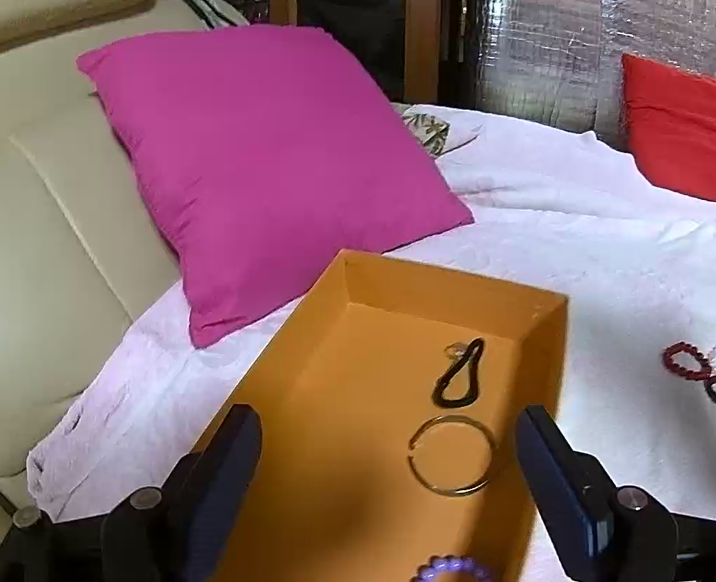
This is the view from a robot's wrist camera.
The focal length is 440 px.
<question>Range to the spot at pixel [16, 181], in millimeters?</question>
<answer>326 millimeters</answer>
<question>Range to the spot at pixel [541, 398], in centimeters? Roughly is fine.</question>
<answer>28 centimeters</answer>
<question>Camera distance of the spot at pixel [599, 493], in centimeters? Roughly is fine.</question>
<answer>7 centimeters</answer>
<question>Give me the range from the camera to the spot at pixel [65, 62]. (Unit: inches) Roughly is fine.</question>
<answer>17 inches</answer>
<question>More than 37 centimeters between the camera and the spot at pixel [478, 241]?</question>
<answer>yes</answer>
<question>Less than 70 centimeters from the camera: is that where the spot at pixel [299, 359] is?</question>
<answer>yes</answer>
